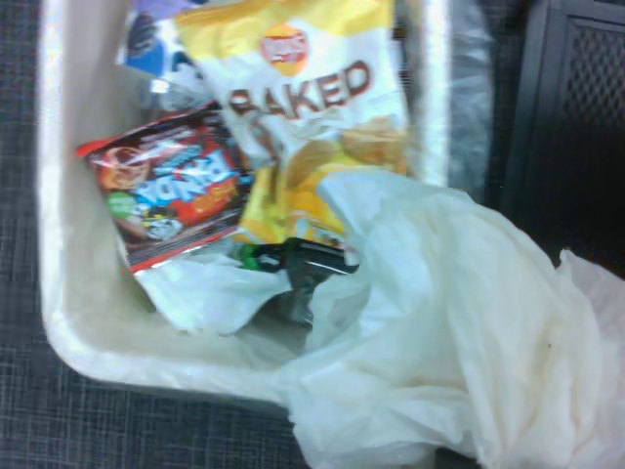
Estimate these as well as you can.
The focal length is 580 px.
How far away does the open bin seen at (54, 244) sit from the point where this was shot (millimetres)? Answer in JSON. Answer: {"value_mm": 352}
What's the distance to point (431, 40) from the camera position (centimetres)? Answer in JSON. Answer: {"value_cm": 35.4}
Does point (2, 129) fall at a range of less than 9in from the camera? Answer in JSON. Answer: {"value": false}
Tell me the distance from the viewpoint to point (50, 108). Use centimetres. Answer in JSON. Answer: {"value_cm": 35.1}
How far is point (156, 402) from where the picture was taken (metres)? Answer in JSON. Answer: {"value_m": 0.432}
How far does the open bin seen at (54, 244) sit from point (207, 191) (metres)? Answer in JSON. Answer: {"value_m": 0.096}
